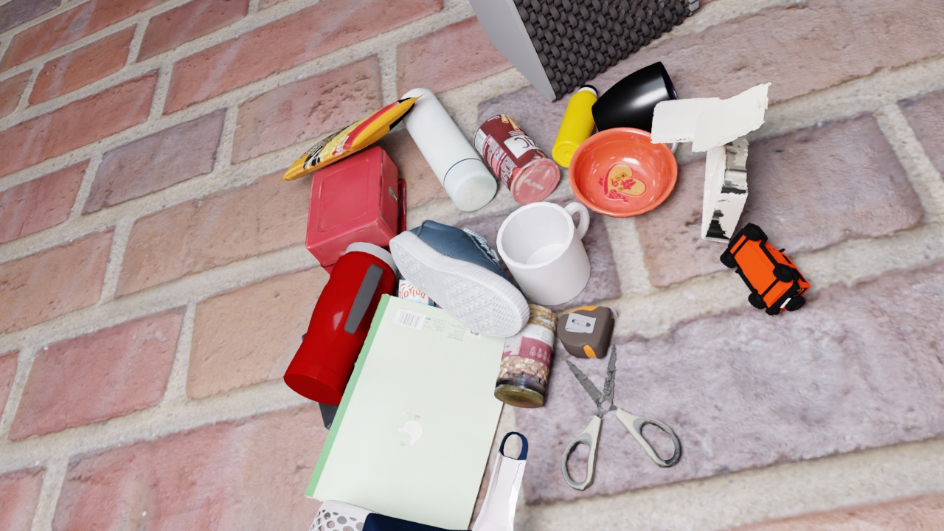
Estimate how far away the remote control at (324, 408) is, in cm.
87.6
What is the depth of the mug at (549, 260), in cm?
80.8
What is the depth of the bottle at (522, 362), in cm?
76.4
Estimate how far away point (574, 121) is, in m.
0.895
